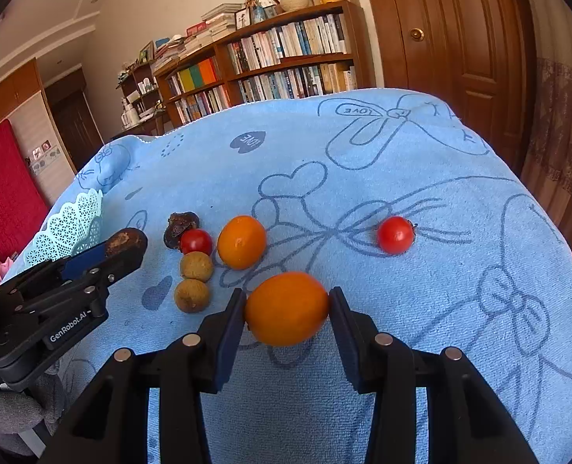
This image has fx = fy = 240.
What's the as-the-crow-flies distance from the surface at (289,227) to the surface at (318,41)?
Looks like 1.136 m.

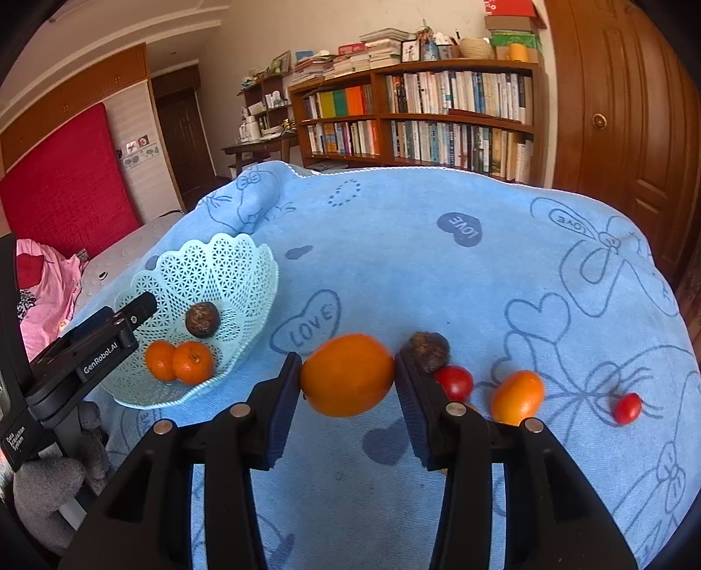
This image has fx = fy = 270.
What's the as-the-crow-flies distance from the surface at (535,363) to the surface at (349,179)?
Looks like 0.420 m.

